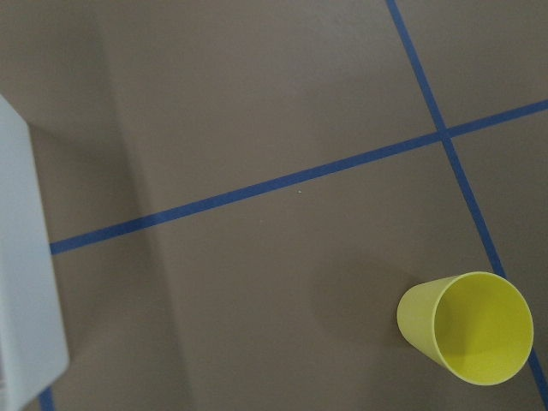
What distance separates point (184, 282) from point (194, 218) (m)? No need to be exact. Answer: about 0.06 m
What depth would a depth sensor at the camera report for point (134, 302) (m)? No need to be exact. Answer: about 0.35 m
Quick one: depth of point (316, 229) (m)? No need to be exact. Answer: about 0.38 m
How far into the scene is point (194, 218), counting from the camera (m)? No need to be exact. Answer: about 0.37 m
